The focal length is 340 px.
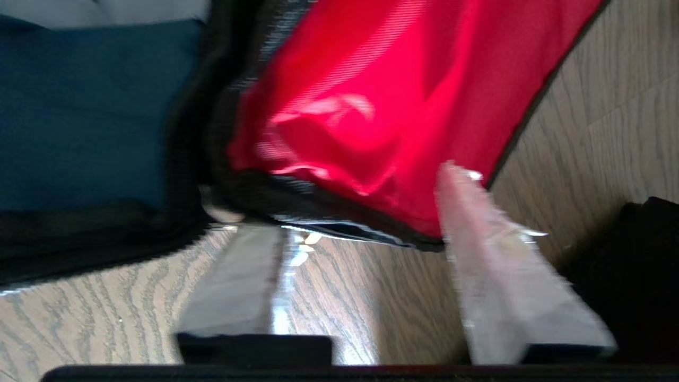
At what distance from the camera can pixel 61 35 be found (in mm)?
148

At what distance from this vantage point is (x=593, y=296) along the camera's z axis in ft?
0.88

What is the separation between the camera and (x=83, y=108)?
0.506ft

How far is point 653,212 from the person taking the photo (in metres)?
0.29

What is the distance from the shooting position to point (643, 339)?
0.23 m

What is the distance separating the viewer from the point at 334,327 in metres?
0.28

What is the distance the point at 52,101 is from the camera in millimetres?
151

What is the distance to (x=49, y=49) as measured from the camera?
0.485 ft
